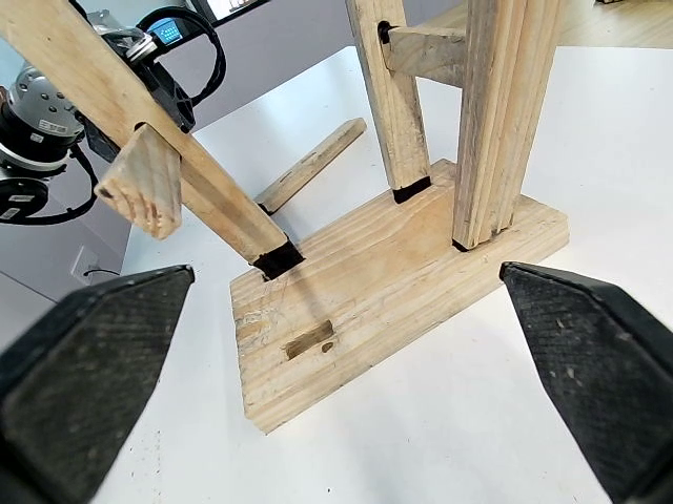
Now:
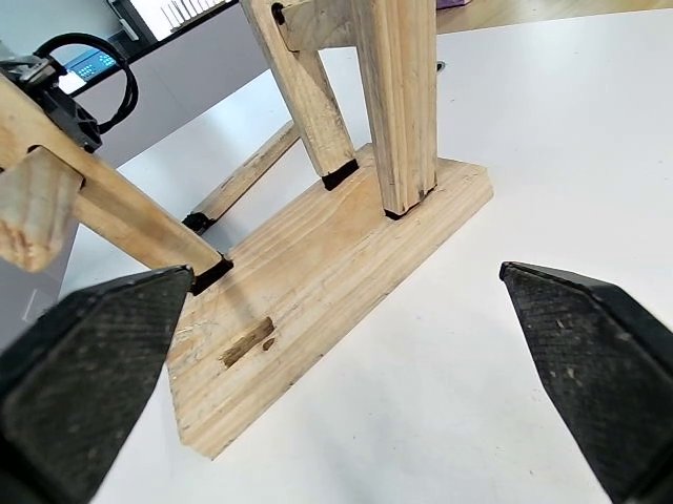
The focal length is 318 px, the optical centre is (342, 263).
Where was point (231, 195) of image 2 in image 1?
[289, 190]
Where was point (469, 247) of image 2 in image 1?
hidden
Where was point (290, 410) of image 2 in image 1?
[339, 404]
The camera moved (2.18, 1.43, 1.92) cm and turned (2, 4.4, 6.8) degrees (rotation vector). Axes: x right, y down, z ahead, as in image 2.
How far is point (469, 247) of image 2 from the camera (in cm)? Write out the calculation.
In image 1: hidden, so can't triangulate
Estimated depth ≈ 19.6 cm
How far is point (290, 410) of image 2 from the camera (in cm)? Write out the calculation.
In image 1: (339, 404)
Lens distortion: small
With the camera's turn undone = (339, 404) rotated by (-2, -4.4, -6.8) degrees = (332, 419)
Shift in x = 332 - 290 = 42 px
Pixels from centre = 332 - 342 = -10 px
Depth = (focal length * move right - pixels from centre * move ahead) / shift = (318 * 2.18 - (-10) * 1.92) / 42 = (693.24 - (-19.2)) / 42 = 712.44 / 42 = 17.0 cm
